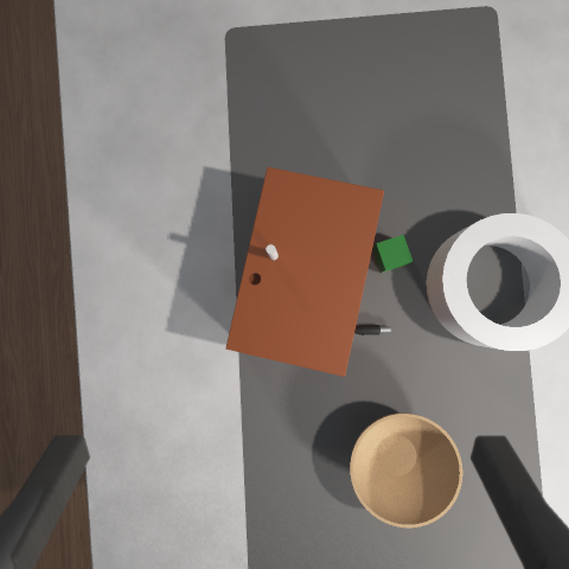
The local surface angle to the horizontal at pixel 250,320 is 0 deg.
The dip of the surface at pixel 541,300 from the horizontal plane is 90 deg.
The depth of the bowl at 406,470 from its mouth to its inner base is 3.7 cm.
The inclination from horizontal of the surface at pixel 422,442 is 43 deg.
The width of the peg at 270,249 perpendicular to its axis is 0.7 cm.
